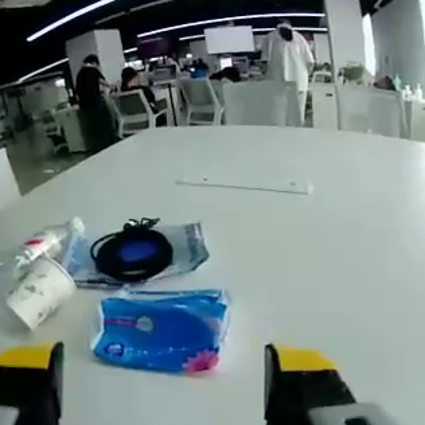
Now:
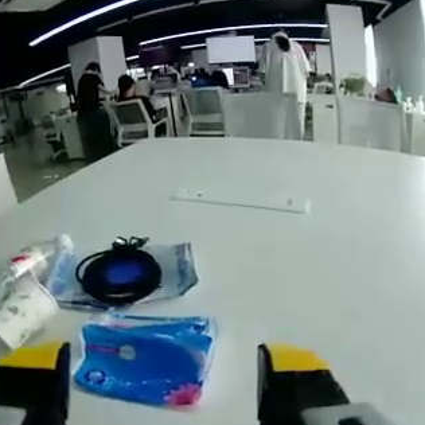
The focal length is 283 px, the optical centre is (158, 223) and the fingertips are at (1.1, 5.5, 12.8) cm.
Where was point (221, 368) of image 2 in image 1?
[235, 338]
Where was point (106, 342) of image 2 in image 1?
[124, 315]
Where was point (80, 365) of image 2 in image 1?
[98, 339]
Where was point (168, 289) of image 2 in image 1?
[181, 265]
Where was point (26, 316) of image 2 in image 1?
[43, 295]
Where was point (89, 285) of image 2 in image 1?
[103, 264]
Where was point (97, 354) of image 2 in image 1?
[115, 327]
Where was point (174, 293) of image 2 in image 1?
[186, 269]
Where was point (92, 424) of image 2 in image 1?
[110, 394]
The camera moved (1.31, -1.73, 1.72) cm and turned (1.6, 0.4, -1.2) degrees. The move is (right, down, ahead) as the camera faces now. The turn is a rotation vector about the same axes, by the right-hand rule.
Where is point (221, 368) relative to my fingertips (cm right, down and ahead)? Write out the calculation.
Same point in image 1: (235, 338)
Lens distortion: too large to triangulate
Depth ~ 24.9 cm
Right of the camera ~ 6.2 cm
Down from the camera ~ 14.4 cm
Offset = (right, down, depth) - fingertips = (6.2, 14.4, 24.9) - (1.1, 5.5, 12.8) = (5.1, 8.9, 12.1) cm
Would the fingertips close on that exact spot? no
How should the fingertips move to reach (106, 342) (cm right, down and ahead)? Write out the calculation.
Same point in image 1: (124, 315)
Lens distortion: too large to triangulate
Depth ~ 26.7 cm
Right of the camera ~ -5.3 cm
Down from the camera ~ 12.1 cm
Offset = (right, down, depth) - fingertips = (-5.3, 12.1, 26.7) - (1.1, 5.5, 12.8) = (-6.4, 6.6, 13.9) cm
Would the fingertips close on that exact spot? no
